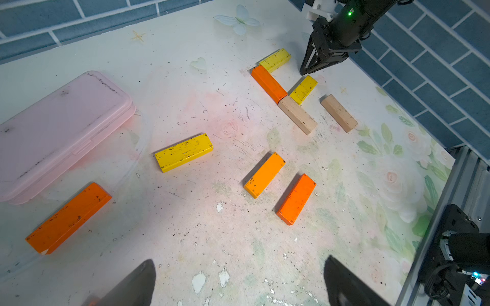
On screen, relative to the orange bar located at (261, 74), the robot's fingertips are lower.
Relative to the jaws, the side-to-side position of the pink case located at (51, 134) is 25cm to the left.
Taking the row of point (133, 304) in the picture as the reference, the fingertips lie above it.
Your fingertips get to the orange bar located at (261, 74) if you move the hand 5cm to the right, 8cm up and 34cm forward.
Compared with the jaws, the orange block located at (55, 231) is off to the left.
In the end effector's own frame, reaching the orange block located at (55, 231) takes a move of 23cm to the left, 8cm down and 9cm forward.
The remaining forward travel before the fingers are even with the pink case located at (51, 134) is 16cm.
